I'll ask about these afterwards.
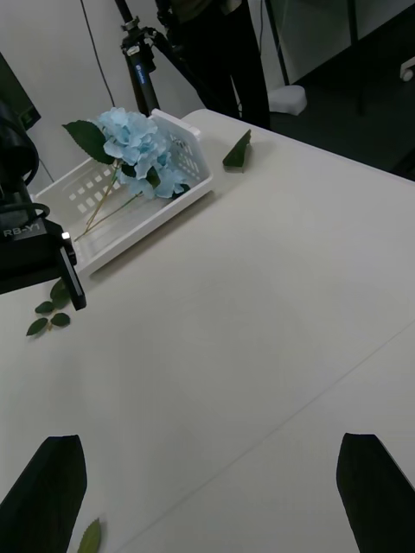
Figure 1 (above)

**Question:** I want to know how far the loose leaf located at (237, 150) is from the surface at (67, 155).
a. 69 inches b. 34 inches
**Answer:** a.

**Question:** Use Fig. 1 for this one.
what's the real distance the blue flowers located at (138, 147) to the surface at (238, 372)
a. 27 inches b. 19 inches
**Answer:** b.

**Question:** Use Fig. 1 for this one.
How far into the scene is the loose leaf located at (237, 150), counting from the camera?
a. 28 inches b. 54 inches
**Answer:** a.

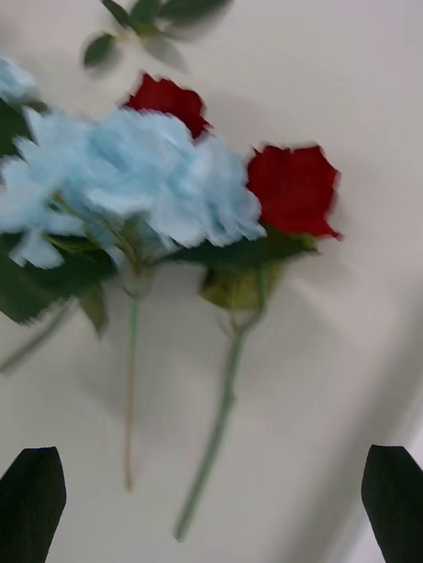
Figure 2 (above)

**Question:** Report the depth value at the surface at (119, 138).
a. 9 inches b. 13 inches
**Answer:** a.

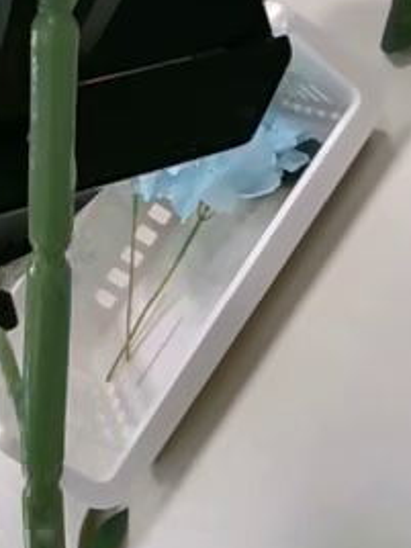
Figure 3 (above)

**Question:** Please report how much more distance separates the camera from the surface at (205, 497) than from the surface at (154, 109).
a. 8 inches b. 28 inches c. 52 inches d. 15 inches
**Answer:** d.

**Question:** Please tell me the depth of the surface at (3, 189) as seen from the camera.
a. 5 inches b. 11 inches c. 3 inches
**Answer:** a.

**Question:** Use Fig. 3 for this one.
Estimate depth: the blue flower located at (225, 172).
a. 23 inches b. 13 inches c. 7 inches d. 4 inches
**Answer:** a.

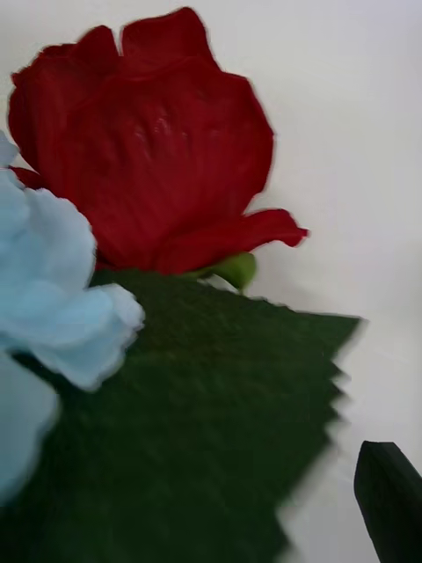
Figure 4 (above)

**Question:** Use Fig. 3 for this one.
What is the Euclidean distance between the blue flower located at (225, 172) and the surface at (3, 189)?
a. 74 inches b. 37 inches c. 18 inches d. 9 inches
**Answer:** c.

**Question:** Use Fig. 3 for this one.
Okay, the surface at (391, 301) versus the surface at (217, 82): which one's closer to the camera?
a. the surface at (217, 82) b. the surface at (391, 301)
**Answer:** a.

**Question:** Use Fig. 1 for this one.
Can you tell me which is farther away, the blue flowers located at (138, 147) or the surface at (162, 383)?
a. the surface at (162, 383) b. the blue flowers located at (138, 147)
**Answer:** b.

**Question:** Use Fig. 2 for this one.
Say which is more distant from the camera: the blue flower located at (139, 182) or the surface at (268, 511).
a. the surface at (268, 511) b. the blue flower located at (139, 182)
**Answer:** a.

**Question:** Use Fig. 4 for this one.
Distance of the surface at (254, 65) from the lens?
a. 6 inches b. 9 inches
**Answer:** a.

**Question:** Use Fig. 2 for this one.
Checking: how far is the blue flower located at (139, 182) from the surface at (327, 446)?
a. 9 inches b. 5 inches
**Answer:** a.

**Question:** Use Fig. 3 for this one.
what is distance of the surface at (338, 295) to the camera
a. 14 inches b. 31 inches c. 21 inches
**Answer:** c.

